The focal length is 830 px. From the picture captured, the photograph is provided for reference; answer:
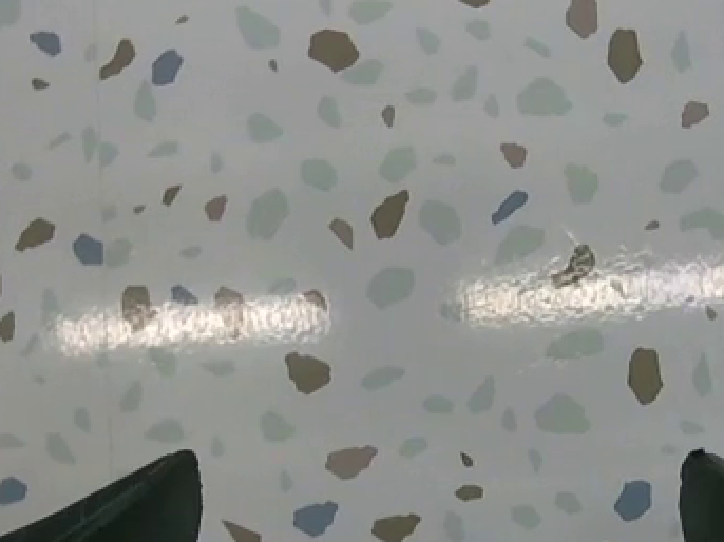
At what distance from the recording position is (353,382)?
321 mm

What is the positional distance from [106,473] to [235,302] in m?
0.09

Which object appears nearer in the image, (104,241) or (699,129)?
(699,129)

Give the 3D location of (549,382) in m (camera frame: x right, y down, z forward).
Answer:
(0.069, 0.041, 0.301)

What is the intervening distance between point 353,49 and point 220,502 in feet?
0.61

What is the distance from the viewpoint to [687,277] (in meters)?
0.29

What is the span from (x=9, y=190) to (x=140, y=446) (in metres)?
0.12

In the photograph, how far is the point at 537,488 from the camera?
0.971 ft

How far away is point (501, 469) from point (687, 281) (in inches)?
3.81

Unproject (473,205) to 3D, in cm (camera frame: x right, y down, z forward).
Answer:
(4.3, -2.4, 31.8)

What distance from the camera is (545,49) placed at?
12.59 inches

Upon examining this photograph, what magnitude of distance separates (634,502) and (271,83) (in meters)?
0.22

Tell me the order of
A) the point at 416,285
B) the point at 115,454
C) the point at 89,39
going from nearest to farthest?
the point at 416,285, the point at 115,454, the point at 89,39

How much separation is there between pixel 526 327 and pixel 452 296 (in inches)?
1.20

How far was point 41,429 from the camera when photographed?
1.159 feet

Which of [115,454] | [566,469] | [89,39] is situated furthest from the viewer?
[89,39]

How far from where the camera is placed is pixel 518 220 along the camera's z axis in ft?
1.03

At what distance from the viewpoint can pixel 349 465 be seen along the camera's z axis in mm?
316

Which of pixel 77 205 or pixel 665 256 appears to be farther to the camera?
pixel 77 205

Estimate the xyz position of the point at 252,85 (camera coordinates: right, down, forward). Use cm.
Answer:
(-4.3, -7.3, 35.0)

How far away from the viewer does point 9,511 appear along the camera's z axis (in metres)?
0.35

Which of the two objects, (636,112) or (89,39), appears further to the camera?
(89,39)

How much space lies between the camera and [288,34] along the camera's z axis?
0.35 meters
